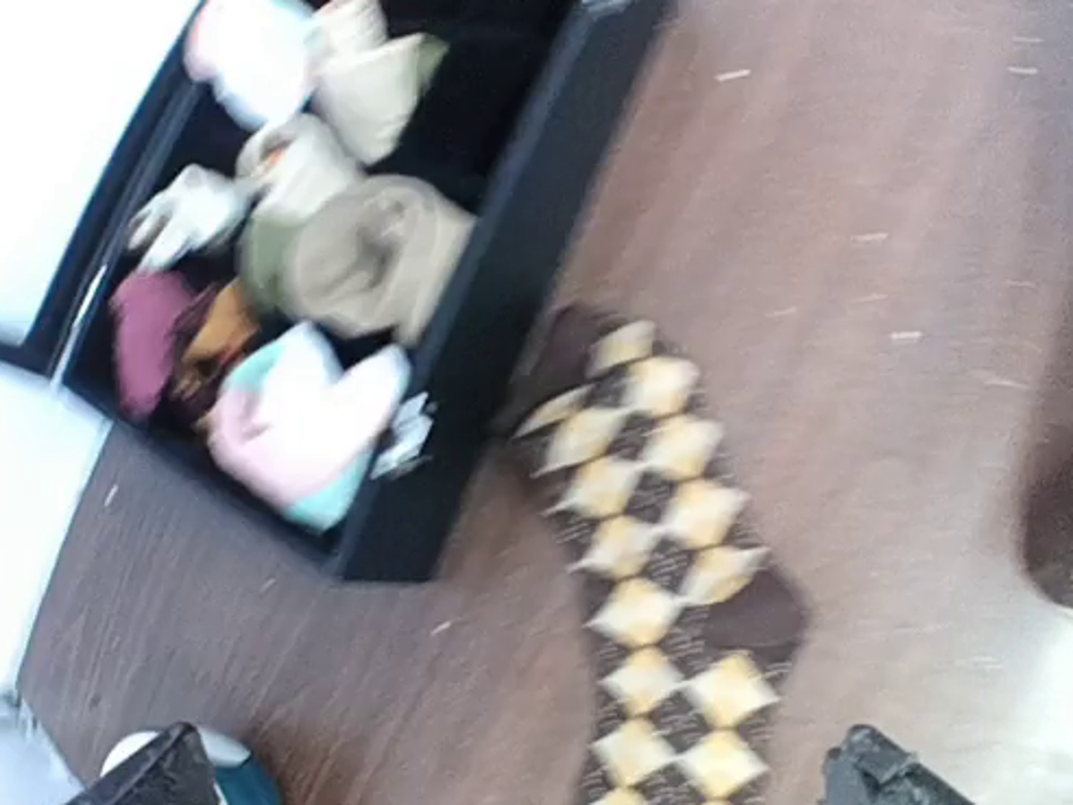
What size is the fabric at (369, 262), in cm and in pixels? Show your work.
Actual span ~ 7.1 cm
Edges: (336, 329), (411, 179)
Span in pixels = sqrt((411 - 336)**2 + (329 - 179)**2) = 168 px
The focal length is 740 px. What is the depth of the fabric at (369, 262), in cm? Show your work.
Depth = focal length * actual span / span in pixels = 740 * 7.1 / 168 = 31.3 cm
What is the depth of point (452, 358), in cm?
29.2
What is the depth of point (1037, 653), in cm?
23.1
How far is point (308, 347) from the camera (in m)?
0.292
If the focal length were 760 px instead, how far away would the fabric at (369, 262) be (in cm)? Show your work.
Depth = focal length * actual span / span in pixels = 760 * 7.1 / 168 = 32.1 cm
